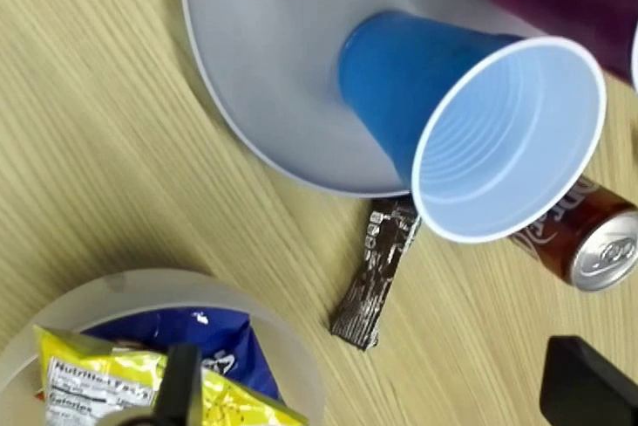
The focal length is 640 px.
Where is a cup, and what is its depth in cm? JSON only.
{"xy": [478, 105], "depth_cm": 33.2}
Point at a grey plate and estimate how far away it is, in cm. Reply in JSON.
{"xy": [268, 30], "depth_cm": 32.9}
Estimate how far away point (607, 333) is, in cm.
59.8
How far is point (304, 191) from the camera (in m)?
0.40
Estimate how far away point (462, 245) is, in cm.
47.0
